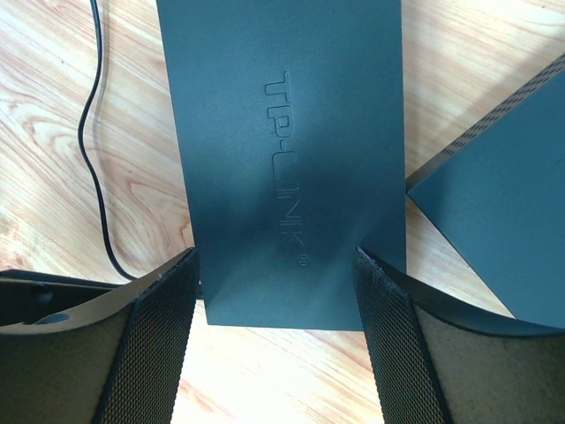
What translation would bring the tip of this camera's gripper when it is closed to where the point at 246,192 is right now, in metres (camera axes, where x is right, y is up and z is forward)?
(-0.013, 0.029, 0.005)

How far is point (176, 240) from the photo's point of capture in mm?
200

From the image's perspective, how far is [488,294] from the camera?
166mm

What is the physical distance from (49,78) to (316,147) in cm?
16.3

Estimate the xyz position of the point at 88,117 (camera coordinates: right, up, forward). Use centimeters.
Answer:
(-10.9, 5.3, 19.4)

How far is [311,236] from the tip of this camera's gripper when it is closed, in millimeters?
18

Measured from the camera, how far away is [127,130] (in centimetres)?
19.0

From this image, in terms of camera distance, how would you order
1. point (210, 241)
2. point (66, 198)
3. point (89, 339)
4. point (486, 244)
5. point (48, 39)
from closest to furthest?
point (89, 339) → point (486, 244) → point (210, 241) → point (48, 39) → point (66, 198)

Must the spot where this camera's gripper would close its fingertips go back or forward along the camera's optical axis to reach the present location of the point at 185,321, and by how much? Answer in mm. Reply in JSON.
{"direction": "back", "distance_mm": 21}

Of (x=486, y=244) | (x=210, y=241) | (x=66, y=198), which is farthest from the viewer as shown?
(x=66, y=198)

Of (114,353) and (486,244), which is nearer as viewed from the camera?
(114,353)

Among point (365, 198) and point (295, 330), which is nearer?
point (365, 198)

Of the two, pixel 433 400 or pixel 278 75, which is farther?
pixel 278 75

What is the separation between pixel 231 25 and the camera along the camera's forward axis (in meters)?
0.139

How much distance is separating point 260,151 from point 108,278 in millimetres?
141

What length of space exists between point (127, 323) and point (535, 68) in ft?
0.579

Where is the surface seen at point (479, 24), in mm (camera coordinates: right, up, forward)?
(84, 78, 141)

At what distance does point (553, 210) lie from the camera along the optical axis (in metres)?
0.128

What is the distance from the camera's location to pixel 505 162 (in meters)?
0.128

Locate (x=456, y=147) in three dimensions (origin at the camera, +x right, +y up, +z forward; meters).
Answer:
(0.073, 0.026, 0.139)

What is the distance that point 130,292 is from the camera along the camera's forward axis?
0.095 metres

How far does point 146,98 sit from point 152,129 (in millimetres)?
16

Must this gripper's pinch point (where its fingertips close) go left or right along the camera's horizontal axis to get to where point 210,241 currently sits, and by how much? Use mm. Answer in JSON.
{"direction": "left", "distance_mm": 32}

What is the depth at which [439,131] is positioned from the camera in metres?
0.154

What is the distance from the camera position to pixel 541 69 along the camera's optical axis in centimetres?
14.0

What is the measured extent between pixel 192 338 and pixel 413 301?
0.165 metres
